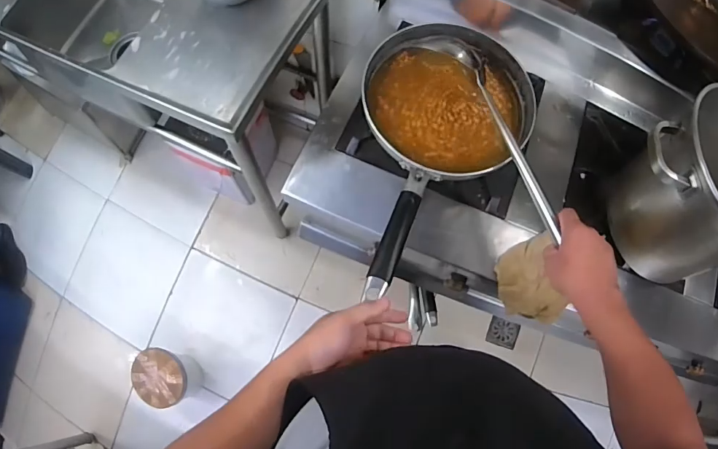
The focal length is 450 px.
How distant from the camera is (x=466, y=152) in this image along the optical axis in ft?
2.31

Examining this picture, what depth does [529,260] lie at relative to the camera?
698mm

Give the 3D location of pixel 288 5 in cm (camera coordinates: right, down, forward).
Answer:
(-14.1, -40.1, 75.7)

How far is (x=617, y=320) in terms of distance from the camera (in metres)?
0.43

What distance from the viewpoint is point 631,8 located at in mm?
763

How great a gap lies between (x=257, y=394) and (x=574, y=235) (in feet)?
1.36

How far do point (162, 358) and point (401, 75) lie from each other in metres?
1.00

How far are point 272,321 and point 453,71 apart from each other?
1044 mm

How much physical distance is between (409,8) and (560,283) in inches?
25.52

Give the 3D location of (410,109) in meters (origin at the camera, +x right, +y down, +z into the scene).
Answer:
(0.082, -0.188, 0.713)

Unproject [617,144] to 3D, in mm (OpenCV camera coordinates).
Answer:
(506, -153, 766)

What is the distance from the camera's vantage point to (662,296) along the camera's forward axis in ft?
2.31

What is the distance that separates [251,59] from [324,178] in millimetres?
239

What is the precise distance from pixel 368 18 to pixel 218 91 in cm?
40.1

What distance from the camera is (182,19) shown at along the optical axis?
74.2 centimetres

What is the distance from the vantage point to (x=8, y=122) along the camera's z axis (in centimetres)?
162.6

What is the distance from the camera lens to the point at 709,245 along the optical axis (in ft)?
1.67

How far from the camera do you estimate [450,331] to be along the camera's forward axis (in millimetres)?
1443
